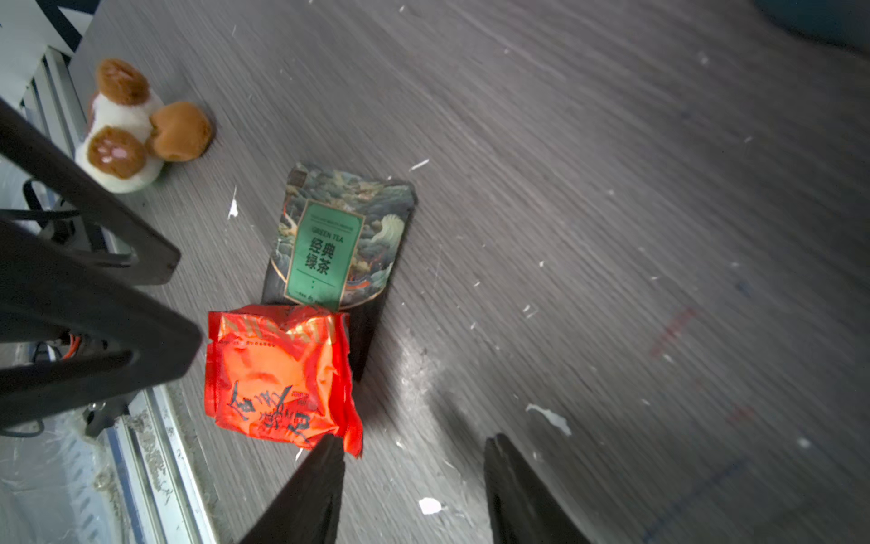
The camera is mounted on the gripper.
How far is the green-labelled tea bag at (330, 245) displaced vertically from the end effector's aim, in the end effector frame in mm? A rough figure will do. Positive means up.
+35
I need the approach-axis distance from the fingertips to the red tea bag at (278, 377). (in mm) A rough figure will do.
36
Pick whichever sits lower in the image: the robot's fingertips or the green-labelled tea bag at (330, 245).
the robot's fingertips
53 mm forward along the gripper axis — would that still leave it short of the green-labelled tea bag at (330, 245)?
yes
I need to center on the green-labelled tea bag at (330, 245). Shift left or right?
left
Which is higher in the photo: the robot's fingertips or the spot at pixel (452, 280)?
the spot at pixel (452, 280)
